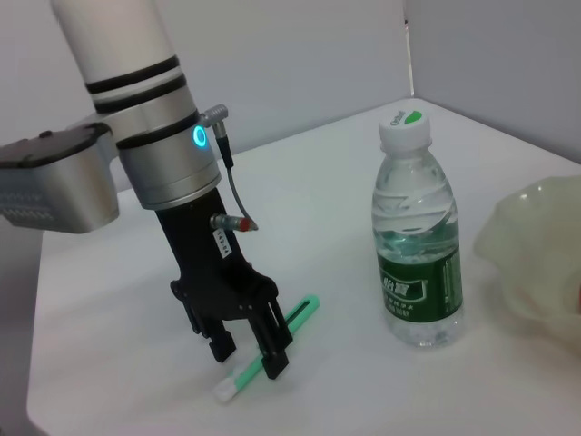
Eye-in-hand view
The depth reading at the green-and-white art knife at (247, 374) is 420 mm.
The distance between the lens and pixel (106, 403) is 436 mm.
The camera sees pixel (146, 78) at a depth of 309 mm.
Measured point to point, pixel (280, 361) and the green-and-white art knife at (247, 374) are 37 mm apart.
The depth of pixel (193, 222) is 351 mm.
